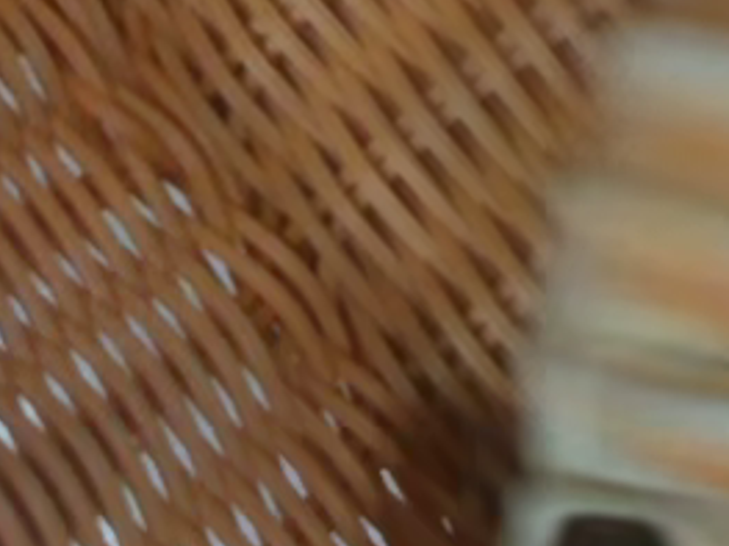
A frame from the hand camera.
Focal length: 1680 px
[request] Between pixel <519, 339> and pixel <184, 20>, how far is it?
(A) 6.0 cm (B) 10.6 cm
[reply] (A)
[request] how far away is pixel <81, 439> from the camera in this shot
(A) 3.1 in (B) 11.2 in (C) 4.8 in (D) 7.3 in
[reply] (D)
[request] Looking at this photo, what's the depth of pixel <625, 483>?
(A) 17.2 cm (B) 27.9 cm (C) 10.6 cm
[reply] (A)
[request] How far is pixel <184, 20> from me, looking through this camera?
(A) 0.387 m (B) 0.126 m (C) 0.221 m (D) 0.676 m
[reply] (C)
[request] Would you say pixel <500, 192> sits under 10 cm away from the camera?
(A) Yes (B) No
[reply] (B)
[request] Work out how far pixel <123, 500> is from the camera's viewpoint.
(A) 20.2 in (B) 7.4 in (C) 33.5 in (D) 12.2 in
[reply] (B)
